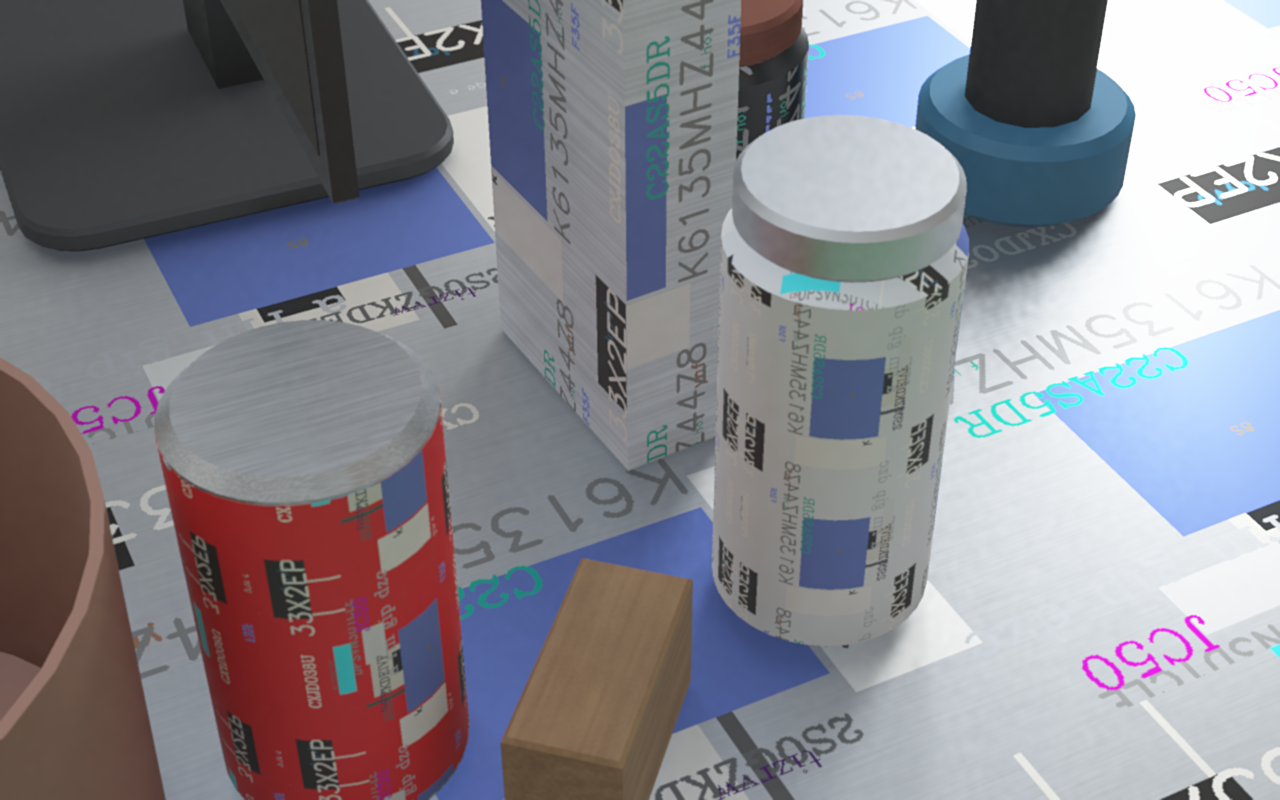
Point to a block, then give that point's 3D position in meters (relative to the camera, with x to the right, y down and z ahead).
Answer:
[603,689], at (-0.009, 0.073, 0.478)

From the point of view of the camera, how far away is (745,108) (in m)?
0.645

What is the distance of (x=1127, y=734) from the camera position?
1.708ft

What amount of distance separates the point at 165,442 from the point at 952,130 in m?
0.367

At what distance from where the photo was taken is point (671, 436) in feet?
1.991

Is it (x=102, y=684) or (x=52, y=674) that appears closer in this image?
(x=52, y=674)

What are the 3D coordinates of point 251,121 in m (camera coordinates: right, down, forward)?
(-0.154, -0.110, 0.755)

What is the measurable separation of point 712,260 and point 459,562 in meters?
0.118

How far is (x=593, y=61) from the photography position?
1.738 feet

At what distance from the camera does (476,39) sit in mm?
828

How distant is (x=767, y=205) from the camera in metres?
0.464

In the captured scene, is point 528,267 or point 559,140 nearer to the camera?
point 559,140

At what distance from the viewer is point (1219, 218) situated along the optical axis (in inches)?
28.24

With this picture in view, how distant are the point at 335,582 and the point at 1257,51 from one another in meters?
0.541

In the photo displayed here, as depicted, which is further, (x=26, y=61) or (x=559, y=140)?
(x=26, y=61)

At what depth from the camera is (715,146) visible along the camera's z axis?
548 millimetres

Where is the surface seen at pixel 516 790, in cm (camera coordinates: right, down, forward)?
(-3.1, 9.7, 47.6)

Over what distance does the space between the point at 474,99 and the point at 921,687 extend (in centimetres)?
35.7
